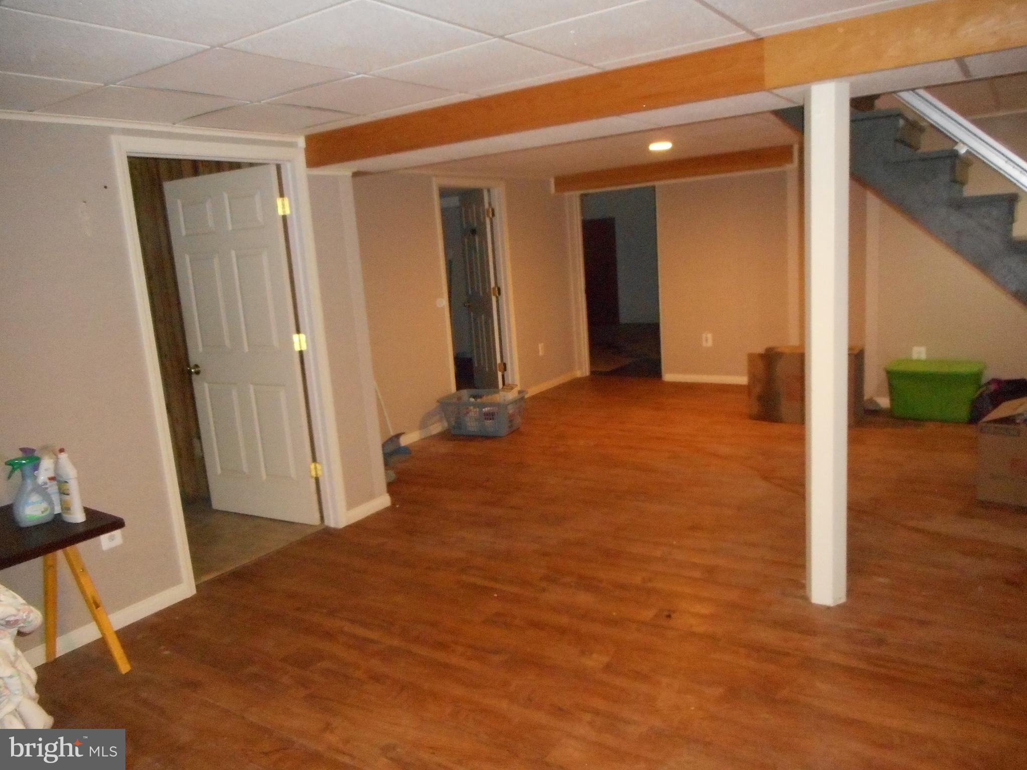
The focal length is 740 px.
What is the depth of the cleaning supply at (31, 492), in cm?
265.1
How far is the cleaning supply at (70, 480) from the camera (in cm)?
262.8
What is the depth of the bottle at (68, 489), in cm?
262.8
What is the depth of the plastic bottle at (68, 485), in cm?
262.8
